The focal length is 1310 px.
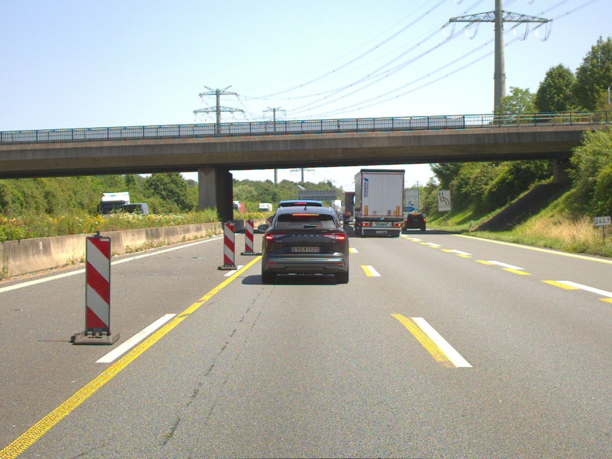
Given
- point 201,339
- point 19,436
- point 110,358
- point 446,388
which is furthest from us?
point 201,339

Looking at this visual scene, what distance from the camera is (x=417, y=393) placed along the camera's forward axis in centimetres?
1099

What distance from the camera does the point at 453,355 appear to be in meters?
13.7

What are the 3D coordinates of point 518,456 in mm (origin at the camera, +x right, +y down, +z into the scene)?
(1309, 1391, 8069)

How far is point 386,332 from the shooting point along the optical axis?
54.0 ft

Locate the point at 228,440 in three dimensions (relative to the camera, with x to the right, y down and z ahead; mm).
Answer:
(-506, 1367, 8556)

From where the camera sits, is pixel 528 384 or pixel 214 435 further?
pixel 528 384

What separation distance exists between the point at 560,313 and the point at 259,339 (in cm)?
623

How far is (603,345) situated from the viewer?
1501cm

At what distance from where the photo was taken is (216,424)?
363 inches

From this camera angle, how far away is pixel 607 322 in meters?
18.0

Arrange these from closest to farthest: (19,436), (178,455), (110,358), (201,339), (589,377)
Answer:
(178,455)
(19,436)
(589,377)
(110,358)
(201,339)

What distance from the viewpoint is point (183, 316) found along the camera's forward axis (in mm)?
18359

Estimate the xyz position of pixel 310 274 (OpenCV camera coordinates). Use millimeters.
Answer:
(94, 906, 26833)

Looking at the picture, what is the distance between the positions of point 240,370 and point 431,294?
39.2 feet

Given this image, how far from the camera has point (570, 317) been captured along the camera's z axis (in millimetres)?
18794

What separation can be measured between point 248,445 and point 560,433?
2.15 metres

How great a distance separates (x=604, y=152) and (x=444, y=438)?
6756 cm

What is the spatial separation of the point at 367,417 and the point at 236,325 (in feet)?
24.8

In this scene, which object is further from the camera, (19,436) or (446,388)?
(446,388)

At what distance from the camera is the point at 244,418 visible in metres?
9.62

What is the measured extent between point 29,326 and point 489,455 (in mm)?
9697

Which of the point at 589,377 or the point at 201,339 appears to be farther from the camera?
the point at 201,339
